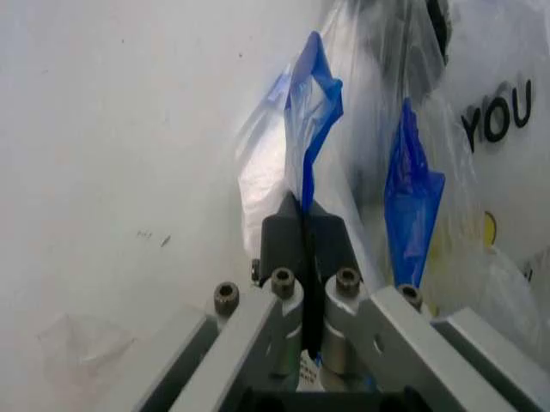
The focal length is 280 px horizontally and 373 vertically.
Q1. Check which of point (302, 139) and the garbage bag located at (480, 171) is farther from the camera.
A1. I'd go with the garbage bag located at (480, 171).

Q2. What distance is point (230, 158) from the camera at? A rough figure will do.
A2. 258 mm from the camera.

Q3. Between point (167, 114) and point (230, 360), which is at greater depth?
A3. Point (167, 114) lies farther out.

